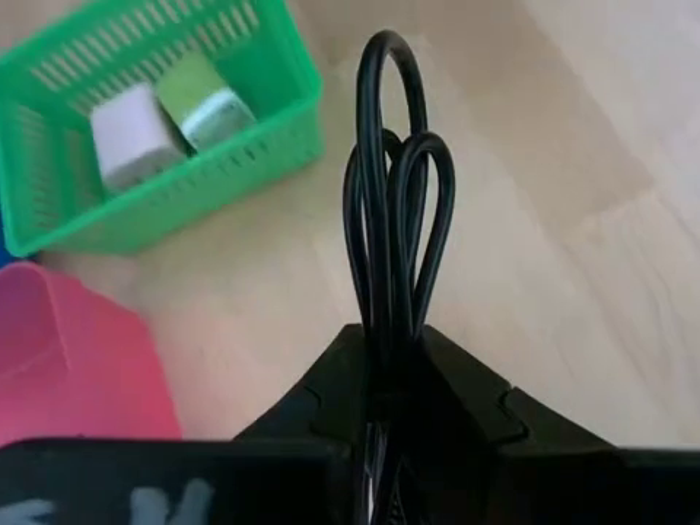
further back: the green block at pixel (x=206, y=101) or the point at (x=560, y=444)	the green block at pixel (x=206, y=101)
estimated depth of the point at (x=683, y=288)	0.188 meters
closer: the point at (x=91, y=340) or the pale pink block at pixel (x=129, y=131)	the point at (x=91, y=340)
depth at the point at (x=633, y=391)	0.182 meters
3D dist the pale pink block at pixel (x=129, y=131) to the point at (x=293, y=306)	0.121 meters
